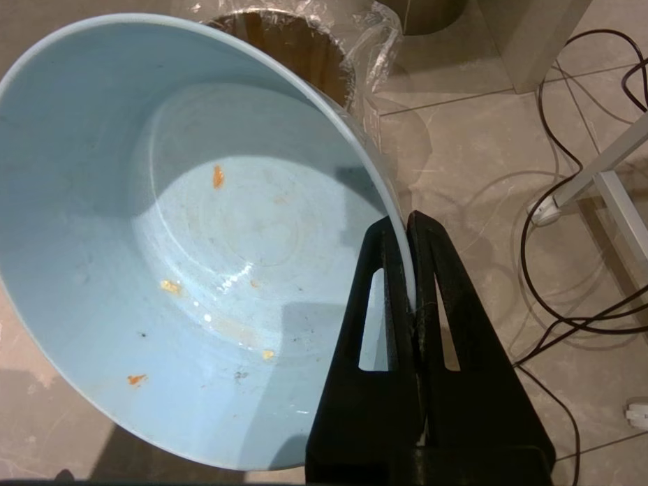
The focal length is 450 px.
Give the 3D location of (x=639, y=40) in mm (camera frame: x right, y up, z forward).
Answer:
(613, 396, 817)

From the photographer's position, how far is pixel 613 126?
0.76m

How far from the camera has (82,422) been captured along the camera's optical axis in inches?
25.86

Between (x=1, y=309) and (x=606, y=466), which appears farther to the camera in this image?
(x=1, y=309)

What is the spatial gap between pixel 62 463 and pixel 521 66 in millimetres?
936

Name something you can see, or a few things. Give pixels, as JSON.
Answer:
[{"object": "dish", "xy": [165, 232]}]

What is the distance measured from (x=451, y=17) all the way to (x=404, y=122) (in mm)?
238

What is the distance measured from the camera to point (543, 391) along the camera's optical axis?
2.108ft

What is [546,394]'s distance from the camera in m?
0.64

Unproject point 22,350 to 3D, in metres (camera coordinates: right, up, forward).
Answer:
(-0.436, -0.158, 0.699)

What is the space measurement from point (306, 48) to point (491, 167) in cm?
39.9

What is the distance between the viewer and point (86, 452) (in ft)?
2.12

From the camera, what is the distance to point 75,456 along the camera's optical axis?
64.5 cm

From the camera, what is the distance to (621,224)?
57.8 cm

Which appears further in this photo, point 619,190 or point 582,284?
point 582,284

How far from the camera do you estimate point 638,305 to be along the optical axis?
67.1 cm

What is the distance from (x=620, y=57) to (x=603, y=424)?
2.193ft
